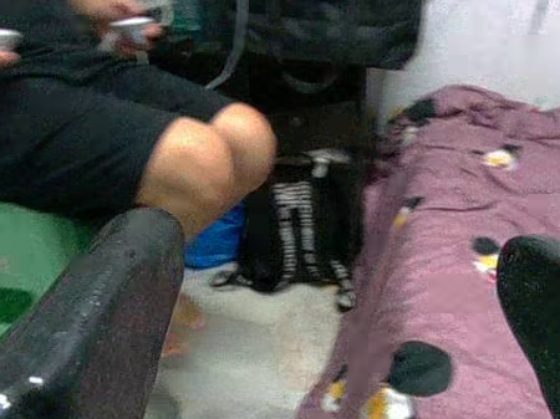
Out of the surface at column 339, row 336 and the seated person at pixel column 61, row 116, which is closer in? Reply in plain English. The seated person at pixel column 61, row 116 is closer.
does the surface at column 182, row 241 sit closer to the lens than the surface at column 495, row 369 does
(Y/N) Y
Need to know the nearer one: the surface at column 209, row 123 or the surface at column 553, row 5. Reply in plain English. Going with the surface at column 209, row 123.
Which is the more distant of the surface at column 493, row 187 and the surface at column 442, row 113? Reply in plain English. The surface at column 442, row 113.
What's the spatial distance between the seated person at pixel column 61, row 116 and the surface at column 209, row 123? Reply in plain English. Estimated: 20.6 cm.
